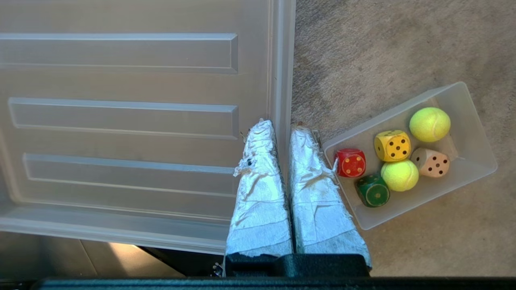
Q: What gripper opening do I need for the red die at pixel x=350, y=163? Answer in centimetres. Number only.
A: 5.1
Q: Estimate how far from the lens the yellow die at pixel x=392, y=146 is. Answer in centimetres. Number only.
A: 46.9
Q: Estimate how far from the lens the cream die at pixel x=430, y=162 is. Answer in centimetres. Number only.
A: 47.1
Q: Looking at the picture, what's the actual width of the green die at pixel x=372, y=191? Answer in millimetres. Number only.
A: 54
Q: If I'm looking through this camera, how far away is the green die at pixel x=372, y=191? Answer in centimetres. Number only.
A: 48.6
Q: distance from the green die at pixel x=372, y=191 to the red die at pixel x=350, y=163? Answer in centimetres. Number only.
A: 7.1
